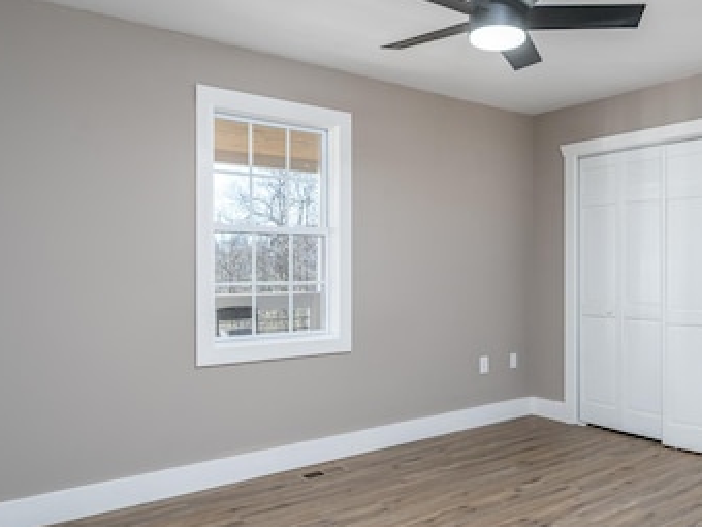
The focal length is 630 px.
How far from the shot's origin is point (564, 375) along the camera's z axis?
5.12 m

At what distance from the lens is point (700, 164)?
4071mm

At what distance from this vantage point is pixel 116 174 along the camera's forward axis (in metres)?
3.75

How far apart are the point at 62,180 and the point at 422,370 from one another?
2.66 m

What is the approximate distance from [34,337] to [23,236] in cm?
51

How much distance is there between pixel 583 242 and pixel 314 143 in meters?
2.31

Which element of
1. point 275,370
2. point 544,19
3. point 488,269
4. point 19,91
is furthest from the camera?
point 488,269

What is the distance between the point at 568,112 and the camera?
5110 millimetres

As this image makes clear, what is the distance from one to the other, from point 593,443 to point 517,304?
1.40 metres

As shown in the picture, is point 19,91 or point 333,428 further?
point 333,428

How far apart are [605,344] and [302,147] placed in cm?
277

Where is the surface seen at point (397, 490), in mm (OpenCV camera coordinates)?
(286, 1330, 3704)

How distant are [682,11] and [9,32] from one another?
3404 mm

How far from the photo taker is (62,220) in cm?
361

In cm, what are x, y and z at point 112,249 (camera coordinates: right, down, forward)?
(-125, -7, 373)

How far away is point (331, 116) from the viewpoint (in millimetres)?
4422

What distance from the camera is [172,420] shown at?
12.7 ft

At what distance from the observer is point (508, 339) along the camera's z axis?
210 inches

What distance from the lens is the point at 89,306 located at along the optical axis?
3666 mm

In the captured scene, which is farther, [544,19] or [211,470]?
[211,470]

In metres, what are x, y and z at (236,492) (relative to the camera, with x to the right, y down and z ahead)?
(-0.63, 1.33, 3.84)

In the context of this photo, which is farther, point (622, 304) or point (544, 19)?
point (622, 304)

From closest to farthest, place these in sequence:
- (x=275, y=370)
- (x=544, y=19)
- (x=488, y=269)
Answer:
(x=544, y=19) < (x=275, y=370) < (x=488, y=269)
